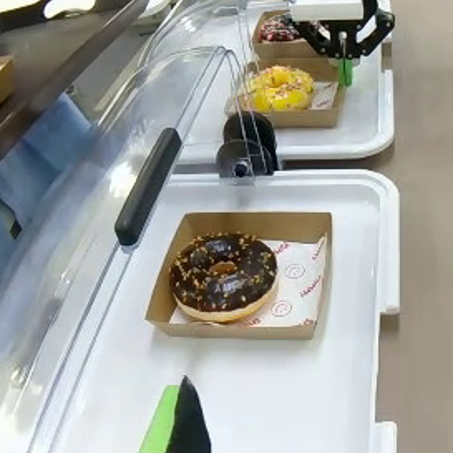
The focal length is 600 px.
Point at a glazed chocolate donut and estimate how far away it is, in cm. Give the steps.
Pixel: (221, 277)
Opposite edges: (170, 278), (274, 278)
Size in pixels = 274 - 170 = 104 px
Physical size ≈ 8.9 cm
Depth = focal length × physical size / size in pixels = 600 × 8.9 / 104 = 51.3 cm
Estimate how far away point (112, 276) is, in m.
0.548
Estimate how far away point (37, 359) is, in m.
0.317
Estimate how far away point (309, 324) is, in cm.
45.1
